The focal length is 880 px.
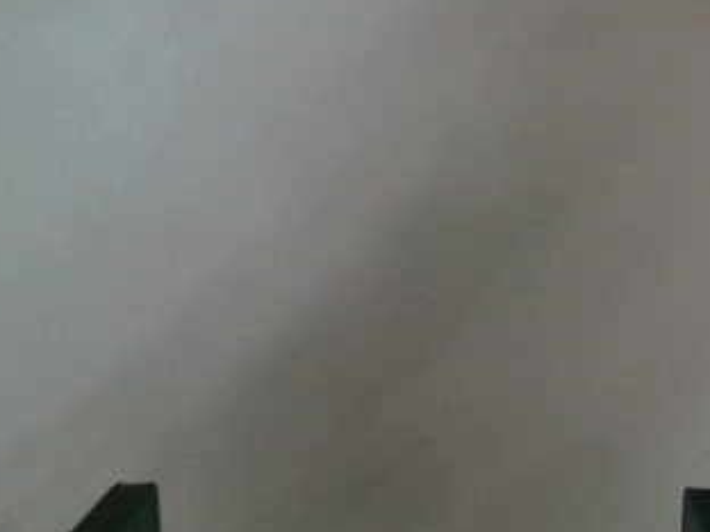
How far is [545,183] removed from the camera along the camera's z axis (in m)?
0.50

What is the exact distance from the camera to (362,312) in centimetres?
49.8

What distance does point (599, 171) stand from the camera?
19.85 inches

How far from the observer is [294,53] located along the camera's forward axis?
0.47 metres

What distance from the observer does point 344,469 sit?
0.51 metres

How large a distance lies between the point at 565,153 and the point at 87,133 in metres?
0.26

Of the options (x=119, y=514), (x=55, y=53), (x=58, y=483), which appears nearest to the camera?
(x=119, y=514)

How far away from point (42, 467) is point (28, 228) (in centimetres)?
12.3

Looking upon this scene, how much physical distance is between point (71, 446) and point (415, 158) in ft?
0.76

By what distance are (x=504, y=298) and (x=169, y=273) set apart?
184 mm

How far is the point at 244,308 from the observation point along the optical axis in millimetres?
490

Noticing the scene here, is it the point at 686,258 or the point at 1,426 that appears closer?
the point at 1,426

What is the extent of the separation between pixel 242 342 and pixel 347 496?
10.6 centimetres

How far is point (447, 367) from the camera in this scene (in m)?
0.51

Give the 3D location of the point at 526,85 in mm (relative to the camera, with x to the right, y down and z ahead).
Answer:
(98, -104, 492)

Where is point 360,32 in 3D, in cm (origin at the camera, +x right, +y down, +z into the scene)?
(0.3, -12.8, 47.6)

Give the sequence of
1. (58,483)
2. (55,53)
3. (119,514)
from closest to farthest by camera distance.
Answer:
(119,514) → (55,53) → (58,483)

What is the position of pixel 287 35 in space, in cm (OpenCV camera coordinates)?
(-3.5, -12.4, 47.2)

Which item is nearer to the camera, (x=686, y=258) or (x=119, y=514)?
(x=119, y=514)

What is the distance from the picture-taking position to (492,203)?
0.50 metres

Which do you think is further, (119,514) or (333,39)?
(333,39)

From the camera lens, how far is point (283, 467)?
0.51 metres

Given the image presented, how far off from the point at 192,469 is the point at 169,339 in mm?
71
